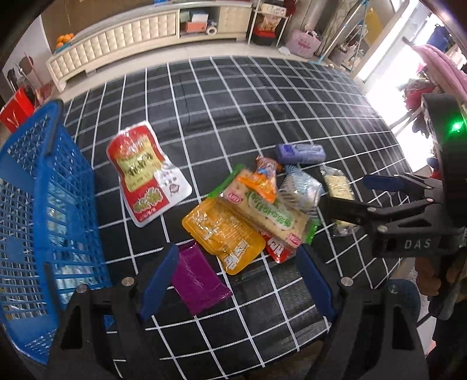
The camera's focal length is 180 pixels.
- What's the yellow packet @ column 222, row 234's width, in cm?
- 5.3 cm
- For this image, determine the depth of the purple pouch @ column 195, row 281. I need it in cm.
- 17.7 cm
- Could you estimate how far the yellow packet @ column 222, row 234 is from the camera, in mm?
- 197 mm
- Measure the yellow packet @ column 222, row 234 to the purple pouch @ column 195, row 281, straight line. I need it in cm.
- 6.2 cm
